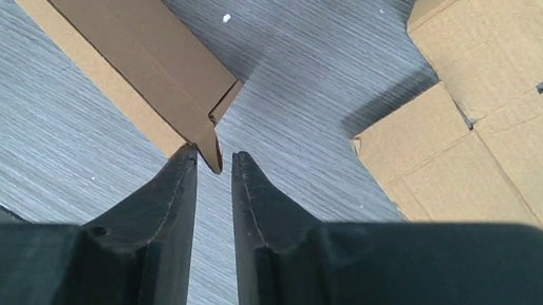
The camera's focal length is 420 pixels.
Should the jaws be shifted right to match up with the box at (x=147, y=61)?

No

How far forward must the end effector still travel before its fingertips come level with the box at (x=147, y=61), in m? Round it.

0.03

